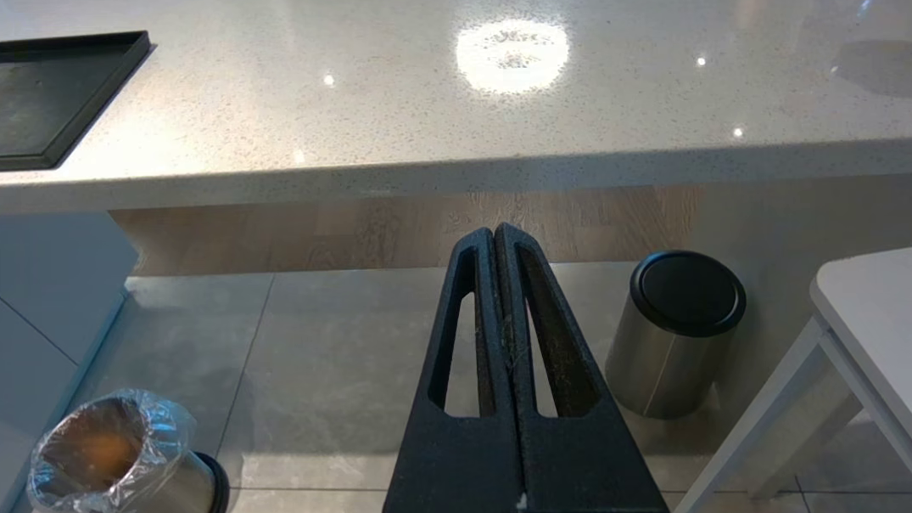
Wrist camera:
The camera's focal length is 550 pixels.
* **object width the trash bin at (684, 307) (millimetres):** 190
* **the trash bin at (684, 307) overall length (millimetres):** 356
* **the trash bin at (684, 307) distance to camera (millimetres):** 967
